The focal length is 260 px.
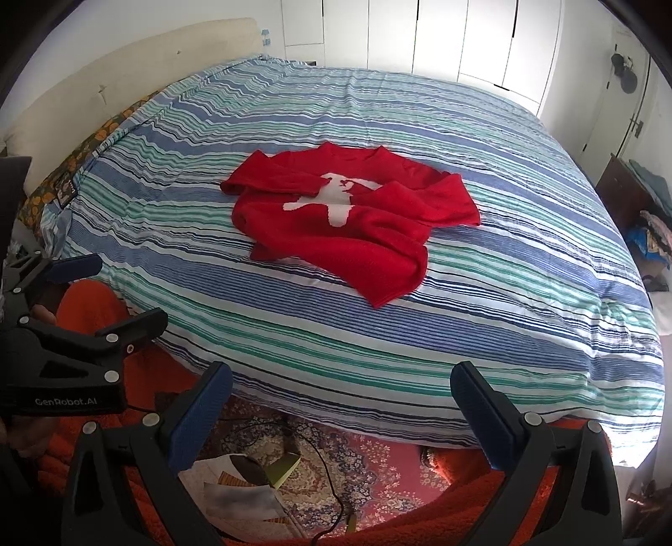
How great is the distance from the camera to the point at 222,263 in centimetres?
37.6

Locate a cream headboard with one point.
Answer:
(104,84)

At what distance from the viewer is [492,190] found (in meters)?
0.478

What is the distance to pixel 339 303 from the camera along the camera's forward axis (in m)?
0.329

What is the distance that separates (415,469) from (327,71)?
75.51 inches

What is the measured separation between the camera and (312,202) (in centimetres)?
45.4

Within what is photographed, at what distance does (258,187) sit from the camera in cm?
46.2

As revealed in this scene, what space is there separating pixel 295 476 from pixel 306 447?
0.324 ft

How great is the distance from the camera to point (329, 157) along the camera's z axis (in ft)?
1.762

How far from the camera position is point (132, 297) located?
321mm

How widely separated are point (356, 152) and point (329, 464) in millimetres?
818

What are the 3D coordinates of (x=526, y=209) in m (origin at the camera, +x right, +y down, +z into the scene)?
(0.417, -0.174, 0.444)

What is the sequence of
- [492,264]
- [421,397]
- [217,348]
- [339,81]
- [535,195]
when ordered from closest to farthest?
1. [421,397]
2. [217,348]
3. [492,264]
4. [535,195]
5. [339,81]

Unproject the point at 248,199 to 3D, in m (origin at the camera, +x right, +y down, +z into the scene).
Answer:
(-0.173, -0.169, 0.452)

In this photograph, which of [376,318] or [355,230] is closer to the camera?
[376,318]

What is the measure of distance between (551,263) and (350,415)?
448 mm

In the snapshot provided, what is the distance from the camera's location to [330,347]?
11.55 inches

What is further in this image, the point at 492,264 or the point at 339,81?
the point at 339,81
